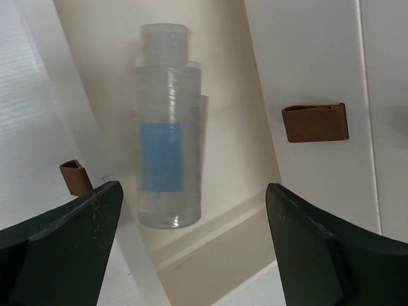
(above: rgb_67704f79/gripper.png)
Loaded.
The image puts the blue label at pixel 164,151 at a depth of 20 cm.
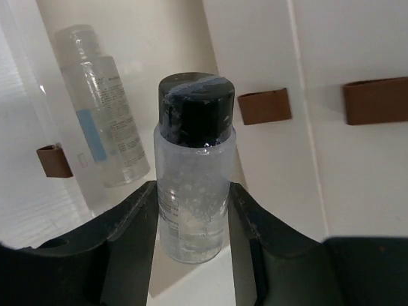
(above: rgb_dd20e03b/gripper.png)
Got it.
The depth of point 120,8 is 25 cm.
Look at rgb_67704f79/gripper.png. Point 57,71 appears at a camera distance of 14 cm.
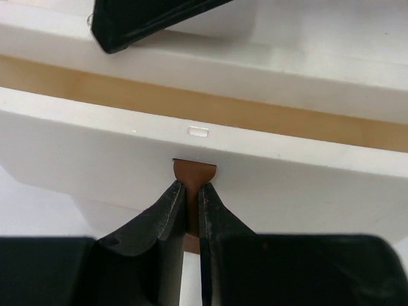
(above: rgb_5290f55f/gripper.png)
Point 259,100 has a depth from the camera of 14 cm.
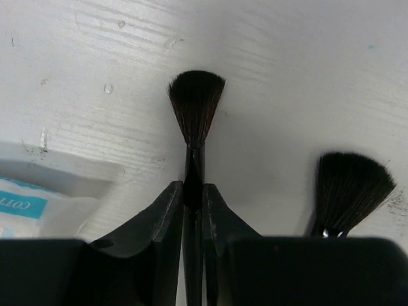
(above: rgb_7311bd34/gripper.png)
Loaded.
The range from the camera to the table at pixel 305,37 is 13 cm.
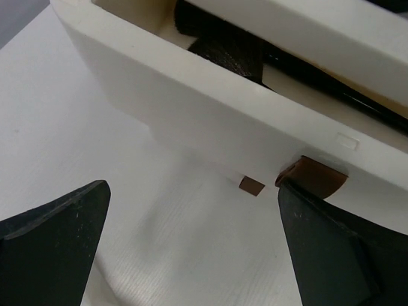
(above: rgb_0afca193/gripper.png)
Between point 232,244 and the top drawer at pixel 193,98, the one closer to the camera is the top drawer at pixel 193,98.
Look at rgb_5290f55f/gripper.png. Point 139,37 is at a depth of 12 cm.
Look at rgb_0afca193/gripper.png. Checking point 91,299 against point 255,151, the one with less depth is point 255,151.
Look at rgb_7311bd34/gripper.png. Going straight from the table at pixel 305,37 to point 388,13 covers 4 cm.
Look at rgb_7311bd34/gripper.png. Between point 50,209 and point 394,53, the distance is 17 cm.
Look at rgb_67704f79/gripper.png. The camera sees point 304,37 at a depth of 16 cm.
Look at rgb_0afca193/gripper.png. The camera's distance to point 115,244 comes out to 30 cm.
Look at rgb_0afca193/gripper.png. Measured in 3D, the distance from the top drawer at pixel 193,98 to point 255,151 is 4 cm.
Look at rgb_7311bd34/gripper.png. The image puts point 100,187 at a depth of 15 cm.
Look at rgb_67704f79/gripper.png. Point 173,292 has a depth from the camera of 23 cm.
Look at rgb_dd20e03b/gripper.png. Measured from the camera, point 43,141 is 23 cm away.
